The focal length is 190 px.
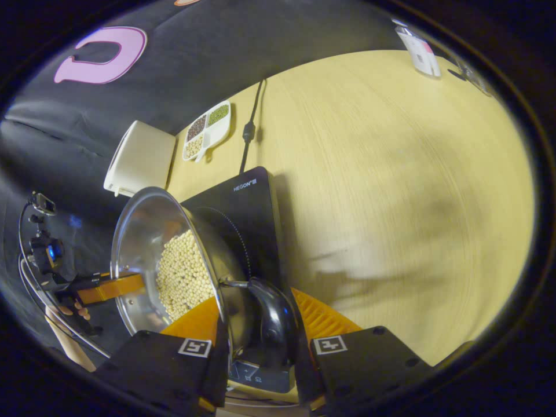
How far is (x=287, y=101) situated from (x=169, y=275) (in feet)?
1.373

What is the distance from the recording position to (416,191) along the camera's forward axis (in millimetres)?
170

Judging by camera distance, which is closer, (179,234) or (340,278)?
(340,278)

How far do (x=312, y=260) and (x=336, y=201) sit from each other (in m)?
0.086

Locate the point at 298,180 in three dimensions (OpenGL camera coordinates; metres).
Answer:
(0.029, 0.043, -0.253)

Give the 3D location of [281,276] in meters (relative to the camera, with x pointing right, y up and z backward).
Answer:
(0.005, -0.076, -0.171)

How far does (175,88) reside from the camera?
32.6 cm

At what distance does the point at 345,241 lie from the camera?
0.201 metres

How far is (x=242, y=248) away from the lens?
0.655 feet

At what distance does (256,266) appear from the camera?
0.186 meters

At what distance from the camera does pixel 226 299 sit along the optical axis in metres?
0.104

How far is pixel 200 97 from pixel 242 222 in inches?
17.24

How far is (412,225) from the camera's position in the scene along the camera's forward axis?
0.166 m

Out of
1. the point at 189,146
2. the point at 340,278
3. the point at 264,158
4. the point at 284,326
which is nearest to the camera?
the point at 284,326

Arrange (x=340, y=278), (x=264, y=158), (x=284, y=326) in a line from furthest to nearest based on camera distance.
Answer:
(x=264, y=158) > (x=340, y=278) > (x=284, y=326)

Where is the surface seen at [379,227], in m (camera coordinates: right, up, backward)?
(0.114, -0.024, -0.186)

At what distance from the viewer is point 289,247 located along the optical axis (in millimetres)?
234

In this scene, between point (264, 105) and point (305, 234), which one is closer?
point (305, 234)

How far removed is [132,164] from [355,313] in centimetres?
55.2

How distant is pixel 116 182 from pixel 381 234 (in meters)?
0.534

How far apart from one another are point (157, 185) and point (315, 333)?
19.68 inches

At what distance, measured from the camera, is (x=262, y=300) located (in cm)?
9.6

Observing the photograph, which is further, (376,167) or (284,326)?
(376,167)
